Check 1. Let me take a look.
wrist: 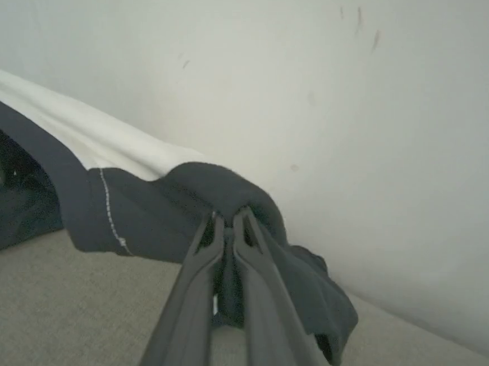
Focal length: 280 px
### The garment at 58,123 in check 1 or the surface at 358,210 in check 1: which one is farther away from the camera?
Comparing how far the garment at 58,123 in check 1 and the surface at 358,210 in check 1 are from the camera, the farther is the surface at 358,210 in check 1.

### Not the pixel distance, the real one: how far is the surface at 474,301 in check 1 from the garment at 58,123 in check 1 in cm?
The garment at 58,123 in check 1 lies at a distance from the surface at 474,301 in check 1 of about 49.8 cm.

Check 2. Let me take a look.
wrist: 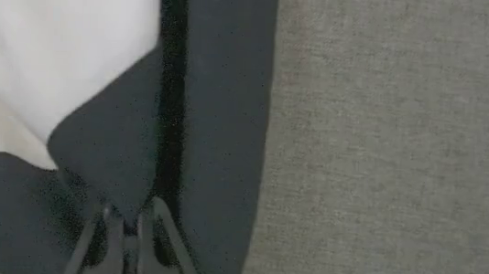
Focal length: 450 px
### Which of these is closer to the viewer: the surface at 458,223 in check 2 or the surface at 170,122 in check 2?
The nearer to the camera, of the surface at 458,223 in check 2 and the surface at 170,122 in check 2, is the surface at 170,122 in check 2.

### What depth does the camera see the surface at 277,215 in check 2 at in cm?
The surface at 277,215 in check 2 sits 17.4 cm from the camera.

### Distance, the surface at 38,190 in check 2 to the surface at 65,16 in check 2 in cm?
A string stretched from the surface at 38,190 in check 2 to the surface at 65,16 in check 2 would measure 5.4 cm.

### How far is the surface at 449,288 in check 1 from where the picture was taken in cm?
The distance from the camera to the surface at 449,288 in check 1 is 36.9 cm.

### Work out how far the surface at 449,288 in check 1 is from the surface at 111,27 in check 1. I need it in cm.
Straight-line distance, the surface at 449,288 in check 1 to the surface at 111,27 in check 1: 54.2 cm.

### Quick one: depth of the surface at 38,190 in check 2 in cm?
The z-distance from the camera to the surface at 38,190 in check 2 is 12.4 cm.

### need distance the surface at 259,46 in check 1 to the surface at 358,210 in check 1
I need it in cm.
A straight line from the surface at 259,46 in check 1 to the surface at 358,210 in check 1 would be 21.8 cm long.

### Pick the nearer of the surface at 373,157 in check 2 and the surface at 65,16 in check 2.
The surface at 373,157 in check 2 and the surface at 65,16 in check 2 differ in depth, and the closer of them is the surface at 65,16 in check 2.

